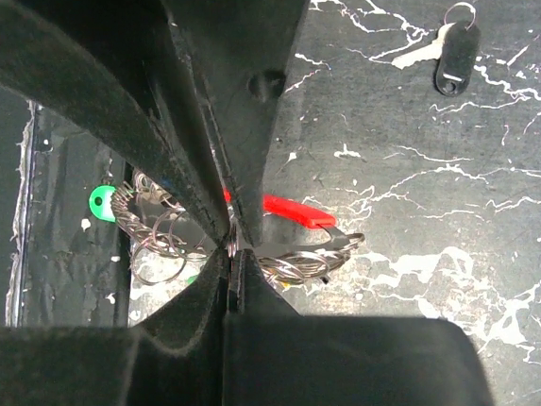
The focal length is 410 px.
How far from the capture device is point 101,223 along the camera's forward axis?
26.1 centimetres

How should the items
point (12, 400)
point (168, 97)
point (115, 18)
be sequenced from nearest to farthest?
1. point (12, 400)
2. point (115, 18)
3. point (168, 97)

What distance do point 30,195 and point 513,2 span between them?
33.7cm

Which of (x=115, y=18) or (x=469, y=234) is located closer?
(x=115, y=18)

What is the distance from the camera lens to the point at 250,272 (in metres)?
0.11

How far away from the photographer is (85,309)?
0.26 m

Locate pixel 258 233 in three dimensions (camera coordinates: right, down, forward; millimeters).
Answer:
(-4, 10, 138)

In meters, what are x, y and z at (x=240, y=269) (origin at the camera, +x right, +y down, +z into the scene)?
(-0.009, 0.019, 0.118)

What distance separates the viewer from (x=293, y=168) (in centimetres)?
26.2

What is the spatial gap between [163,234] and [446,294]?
0.18 metres

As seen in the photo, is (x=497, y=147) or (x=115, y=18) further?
(x=497, y=147)

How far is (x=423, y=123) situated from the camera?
26.6cm

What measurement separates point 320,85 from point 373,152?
5.5 cm

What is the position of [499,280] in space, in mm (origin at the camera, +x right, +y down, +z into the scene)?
(145, 49, 261)

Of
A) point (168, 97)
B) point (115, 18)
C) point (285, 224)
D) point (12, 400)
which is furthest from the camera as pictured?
point (285, 224)

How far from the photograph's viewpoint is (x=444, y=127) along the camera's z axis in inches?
10.46

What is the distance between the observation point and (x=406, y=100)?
266 millimetres

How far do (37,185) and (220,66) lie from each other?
0.768 feet

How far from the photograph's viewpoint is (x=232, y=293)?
9.7 cm

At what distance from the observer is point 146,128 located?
0.282 ft

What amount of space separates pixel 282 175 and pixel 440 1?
153mm

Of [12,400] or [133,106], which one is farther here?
[133,106]

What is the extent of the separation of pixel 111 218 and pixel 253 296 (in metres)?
0.19
